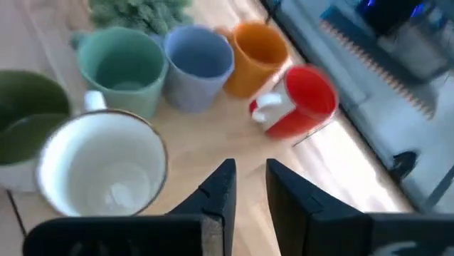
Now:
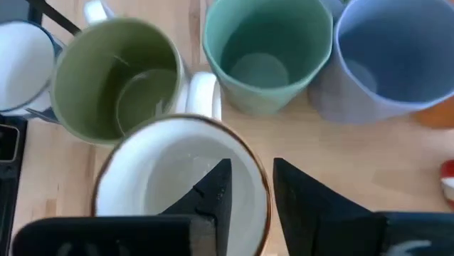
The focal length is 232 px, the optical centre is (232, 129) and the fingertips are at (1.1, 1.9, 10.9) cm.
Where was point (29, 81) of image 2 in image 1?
out of view
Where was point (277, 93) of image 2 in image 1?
[147, 91]
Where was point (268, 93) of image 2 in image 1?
[142, 91]
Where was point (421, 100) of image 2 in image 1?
[220, 73]
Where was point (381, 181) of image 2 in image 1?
[230, 136]
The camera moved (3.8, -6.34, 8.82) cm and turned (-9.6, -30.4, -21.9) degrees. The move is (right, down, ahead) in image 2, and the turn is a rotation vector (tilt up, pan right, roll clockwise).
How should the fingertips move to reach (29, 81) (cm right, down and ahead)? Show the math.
Match in image 1: out of view, so can't triangulate
Estimated depth: about 20.6 cm
Right of the camera: about -18.3 cm
Down from the camera: about -4.3 cm
Offset = (right, down, depth) - fingertips = (-18.3, -4.3, 20.6) - (1.1, 1.9, 10.9) = (-19.4, -6.2, 9.7) cm
Between the fingers? no
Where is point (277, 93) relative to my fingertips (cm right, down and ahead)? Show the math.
Match in image 1: (147, 91)
Lens distortion: small
Corrected for the turn = (147, 91) rotated by (9.6, 30.4, 21.9) degrees = (299, 45)
Disparity in y = 45 - 93 = -48 px
Pixels from centre = 45 - 129 = -84 px
Depth = (focal length * move down - pixels from centre * move ahead) / disparity = (232 * (-6.34) - (-84) * 8.82) / (-48) = (-1470.88 - (-740.88)) / (-48) = -730 / (-48) = 15.2 cm
Right of the camera = (x - centre x) * depth / focal length = (277 - 232) * 15.2 / 232 = 2.9 cm
Down from the camera = (y - centre y) * depth / focal length = (93 - 129) * 15.2 / 232 = -2.4 cm
Offset = (right, down, depth) - fingertips = (2.9, -2.4, 15.2) - (1.1, 1.9, 10.9) = (1.8, -4.3, 4.3) cm
Between the fingers? no
